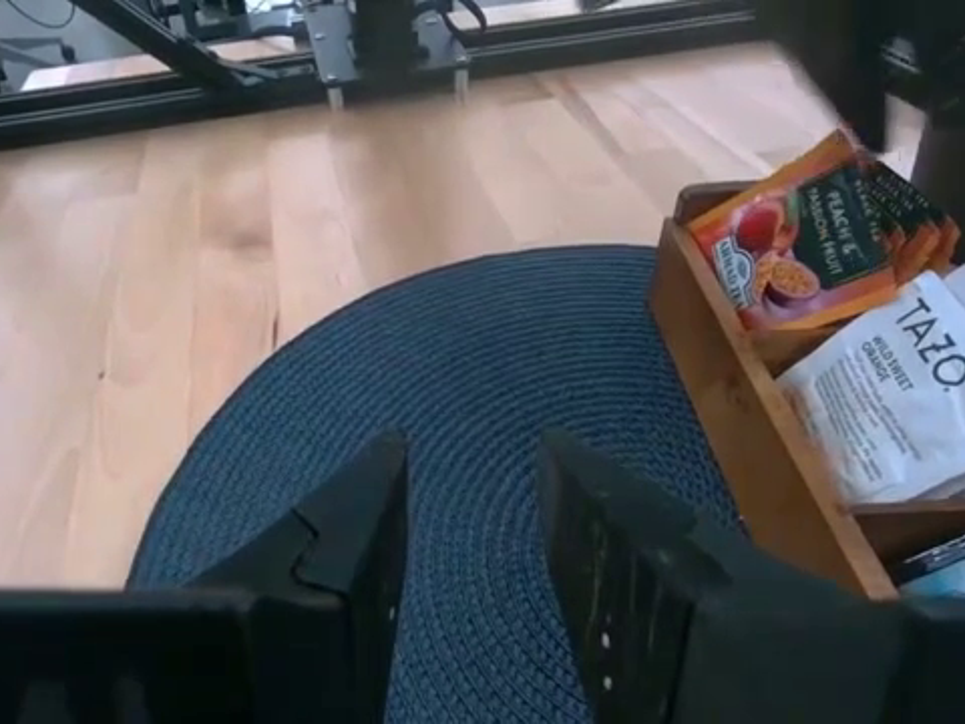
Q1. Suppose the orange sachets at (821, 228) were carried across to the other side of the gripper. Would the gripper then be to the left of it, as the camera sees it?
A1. no

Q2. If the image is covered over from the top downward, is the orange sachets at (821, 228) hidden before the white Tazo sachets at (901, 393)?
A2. yes

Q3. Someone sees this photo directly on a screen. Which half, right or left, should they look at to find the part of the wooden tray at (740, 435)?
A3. right

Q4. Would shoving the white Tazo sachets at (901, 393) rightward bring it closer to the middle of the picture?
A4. no

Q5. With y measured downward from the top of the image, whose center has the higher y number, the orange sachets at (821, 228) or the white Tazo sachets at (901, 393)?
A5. the white Tazo sachets

